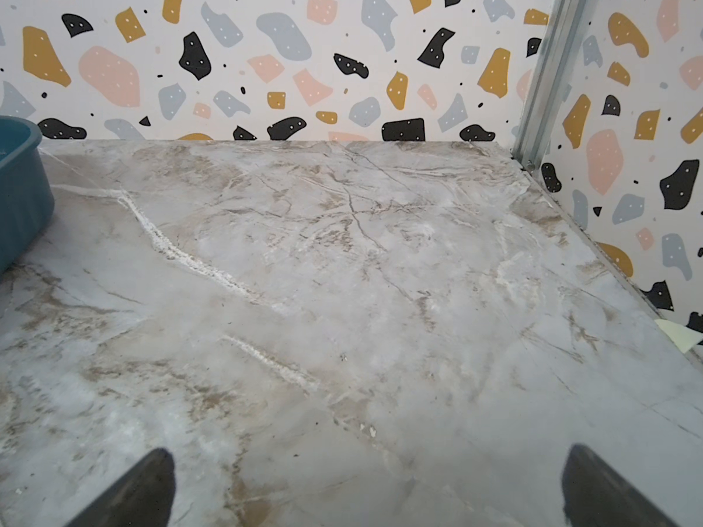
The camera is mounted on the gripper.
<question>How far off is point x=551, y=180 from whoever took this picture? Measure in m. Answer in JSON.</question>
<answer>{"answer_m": 0.491}</answer>
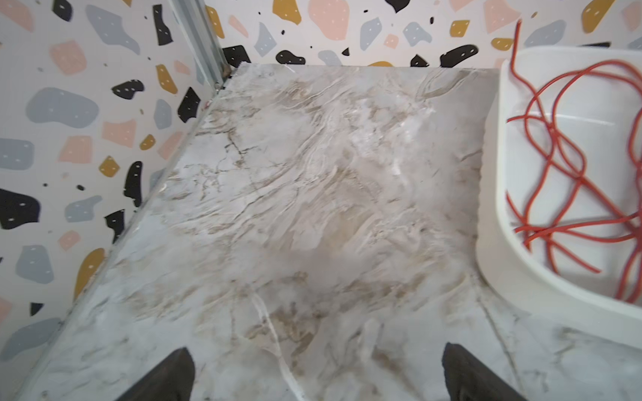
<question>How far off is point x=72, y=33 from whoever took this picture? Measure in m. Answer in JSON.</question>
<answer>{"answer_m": 0.263}</answer>
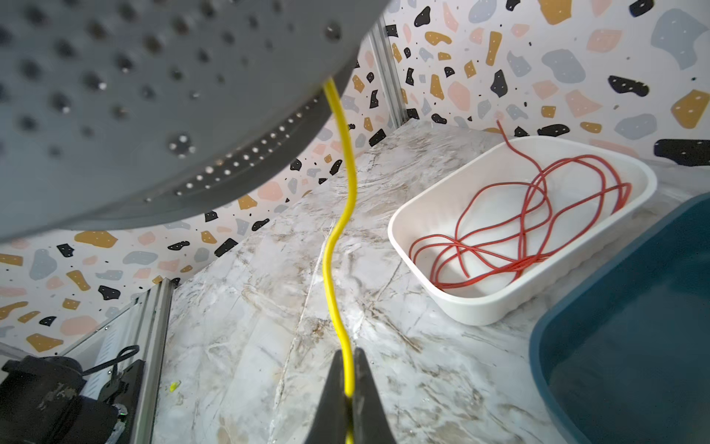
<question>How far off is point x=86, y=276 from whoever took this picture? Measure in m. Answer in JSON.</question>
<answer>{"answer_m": 0.533}</answer>
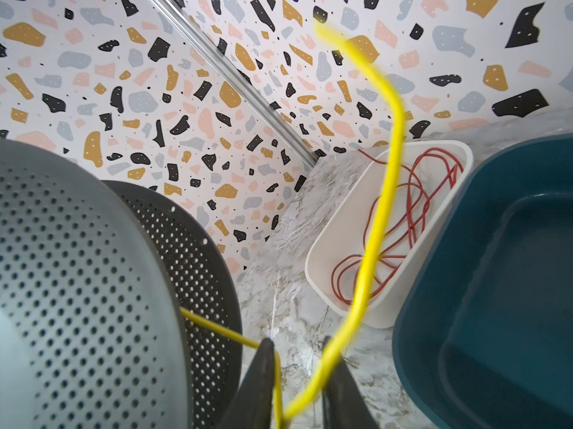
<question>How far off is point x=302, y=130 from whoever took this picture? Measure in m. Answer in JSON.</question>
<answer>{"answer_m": 0.716}</answer>
